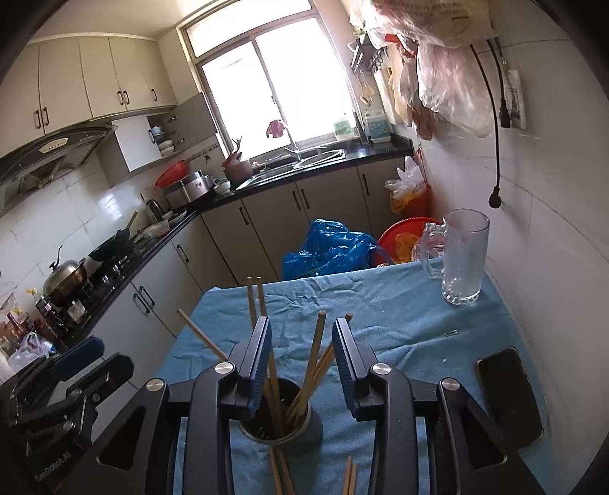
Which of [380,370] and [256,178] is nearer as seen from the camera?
[380,370]

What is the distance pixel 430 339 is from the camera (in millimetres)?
315

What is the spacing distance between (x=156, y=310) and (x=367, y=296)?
1.099m

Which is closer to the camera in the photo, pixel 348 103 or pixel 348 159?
pixel 348 159

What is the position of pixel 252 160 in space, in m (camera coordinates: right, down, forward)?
(-0.411, -0.892, 1.870)

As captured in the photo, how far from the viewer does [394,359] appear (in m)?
0.313

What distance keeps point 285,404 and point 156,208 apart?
1.842 meters

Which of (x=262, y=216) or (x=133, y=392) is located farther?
(x=262, y=216)

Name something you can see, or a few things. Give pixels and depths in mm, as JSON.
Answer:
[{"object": "wrinkled blue cloth", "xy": [400, 305], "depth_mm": 399}, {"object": "dark round cup-shaped holder", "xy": [282, 428], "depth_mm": 220}]

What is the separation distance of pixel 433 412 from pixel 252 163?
2.079 meters

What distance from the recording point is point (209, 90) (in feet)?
4.985

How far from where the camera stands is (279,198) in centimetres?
138.9

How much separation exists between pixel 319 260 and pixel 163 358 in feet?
3.188

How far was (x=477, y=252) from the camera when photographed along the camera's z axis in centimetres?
28.6

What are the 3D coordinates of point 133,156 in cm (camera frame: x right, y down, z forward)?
(-115.5, -73.7, 118.3)

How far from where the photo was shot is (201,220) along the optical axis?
1.544m

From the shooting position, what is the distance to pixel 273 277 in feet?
5.793

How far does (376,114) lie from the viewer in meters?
1.324
